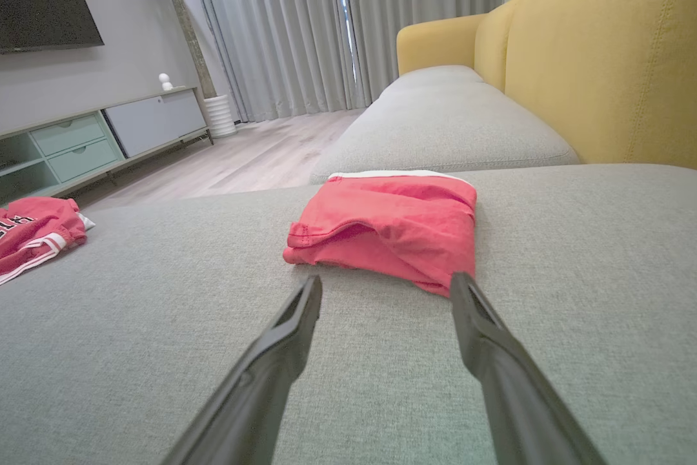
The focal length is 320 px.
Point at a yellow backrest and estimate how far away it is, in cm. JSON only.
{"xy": [654, 78], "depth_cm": 45.7}
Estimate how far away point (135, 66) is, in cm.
248.8
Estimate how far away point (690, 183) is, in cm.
34.4
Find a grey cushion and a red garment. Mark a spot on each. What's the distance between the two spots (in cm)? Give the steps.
Grey cushion: at (634, 254), depth ≈ 24.2 cm
Red garment: at (388, 220), depth ≈ 22.1 cm
Gap across the image ≈ 19.3 cm
Depth gap = 24.2 - 22.1 = 2.1 cm
Total distance = √(gap across the image² + depth gap²) = √(19.3² + 2.1²) = 19.4 cm
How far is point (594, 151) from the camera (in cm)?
58.9
